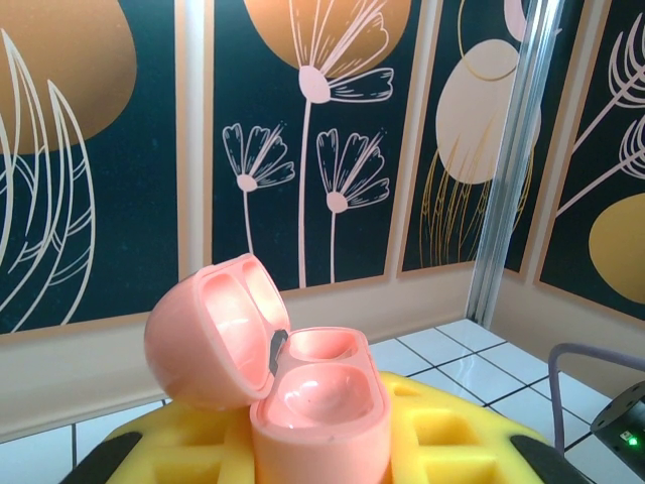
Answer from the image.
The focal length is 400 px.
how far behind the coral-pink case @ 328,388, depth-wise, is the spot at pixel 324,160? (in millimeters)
approx. 505 mm
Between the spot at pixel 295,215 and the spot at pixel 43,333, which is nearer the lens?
the spot at pixel 43,333
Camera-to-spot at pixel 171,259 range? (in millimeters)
approx. 505 mm
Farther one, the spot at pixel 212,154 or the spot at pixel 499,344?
the spot at pixel 499,344
